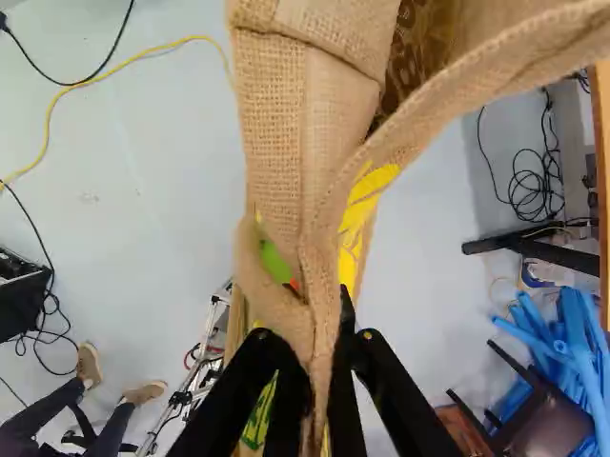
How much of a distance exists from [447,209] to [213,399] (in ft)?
4.56

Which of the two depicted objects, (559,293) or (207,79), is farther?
(559,293)

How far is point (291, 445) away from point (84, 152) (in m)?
1.69

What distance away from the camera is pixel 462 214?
1.24 m

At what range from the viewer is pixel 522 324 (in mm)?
1348

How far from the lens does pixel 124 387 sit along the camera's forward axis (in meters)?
1.41

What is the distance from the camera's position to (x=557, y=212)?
4.093 feet

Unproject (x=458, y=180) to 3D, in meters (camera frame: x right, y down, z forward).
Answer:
(0.763, -0.303, 1.199)

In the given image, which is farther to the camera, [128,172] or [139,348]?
[139,348]

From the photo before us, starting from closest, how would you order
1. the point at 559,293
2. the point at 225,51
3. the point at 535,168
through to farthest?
the point at 225,51 → the point at 535,168 → the point at 559,293

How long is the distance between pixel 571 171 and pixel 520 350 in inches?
43.20

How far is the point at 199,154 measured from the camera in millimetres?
1169

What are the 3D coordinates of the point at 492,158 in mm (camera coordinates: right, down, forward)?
(921, -411, 1169)

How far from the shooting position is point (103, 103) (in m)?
1.11

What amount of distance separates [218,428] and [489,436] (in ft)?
5.61

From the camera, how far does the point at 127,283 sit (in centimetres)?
129.0

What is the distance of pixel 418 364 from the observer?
1416 millimetres

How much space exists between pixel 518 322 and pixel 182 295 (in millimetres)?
1996

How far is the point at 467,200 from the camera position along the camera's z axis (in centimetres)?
122.5

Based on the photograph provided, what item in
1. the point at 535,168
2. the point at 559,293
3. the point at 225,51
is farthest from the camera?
the point at 559,293

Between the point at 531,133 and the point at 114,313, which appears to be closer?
the point at 531,133

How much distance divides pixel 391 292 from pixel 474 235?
0.56 meters

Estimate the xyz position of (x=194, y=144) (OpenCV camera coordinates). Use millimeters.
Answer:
(-608, -479, 1160)
